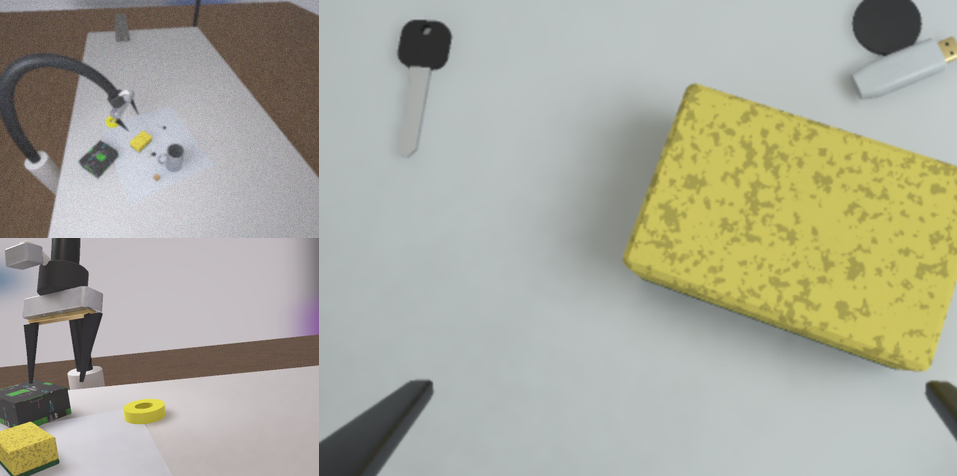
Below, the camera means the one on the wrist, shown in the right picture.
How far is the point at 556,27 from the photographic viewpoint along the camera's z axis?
0.922 feet

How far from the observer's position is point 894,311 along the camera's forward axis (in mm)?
213

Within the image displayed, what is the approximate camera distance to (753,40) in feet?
0.888

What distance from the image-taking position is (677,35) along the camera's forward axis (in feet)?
0.901

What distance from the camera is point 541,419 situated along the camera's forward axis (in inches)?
10.23

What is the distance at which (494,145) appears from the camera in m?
0.277

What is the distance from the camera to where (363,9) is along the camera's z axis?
0.958 feet

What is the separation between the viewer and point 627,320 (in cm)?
26.1

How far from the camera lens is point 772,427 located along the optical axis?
0.250 metres
